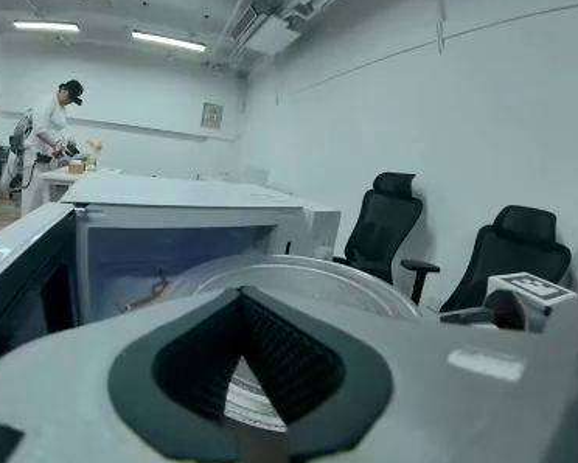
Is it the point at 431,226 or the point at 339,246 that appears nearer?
the point at 431,226

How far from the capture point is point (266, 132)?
3796 mm

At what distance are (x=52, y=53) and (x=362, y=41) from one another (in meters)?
5.606

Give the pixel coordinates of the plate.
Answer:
[303,277]

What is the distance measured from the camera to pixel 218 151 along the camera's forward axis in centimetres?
489.8

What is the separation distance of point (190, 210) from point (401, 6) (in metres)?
2.565

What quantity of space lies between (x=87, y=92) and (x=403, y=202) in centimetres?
542.7

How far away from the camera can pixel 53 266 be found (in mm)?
134

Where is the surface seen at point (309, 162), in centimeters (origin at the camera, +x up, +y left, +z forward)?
(83.5, -27.7, 283.8)

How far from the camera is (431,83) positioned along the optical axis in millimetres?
1498

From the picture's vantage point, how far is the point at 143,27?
2.542m

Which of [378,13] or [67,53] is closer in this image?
[378,13]

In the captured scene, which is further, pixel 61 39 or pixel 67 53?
pixel 67 53

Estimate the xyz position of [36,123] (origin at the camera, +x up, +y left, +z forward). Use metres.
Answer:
(0.797, 2.064, 1.091)

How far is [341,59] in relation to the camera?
7.357ft

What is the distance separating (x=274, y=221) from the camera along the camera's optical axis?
38.7 cm

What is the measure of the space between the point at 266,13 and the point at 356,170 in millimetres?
2235

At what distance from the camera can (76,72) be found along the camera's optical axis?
2.663 metres
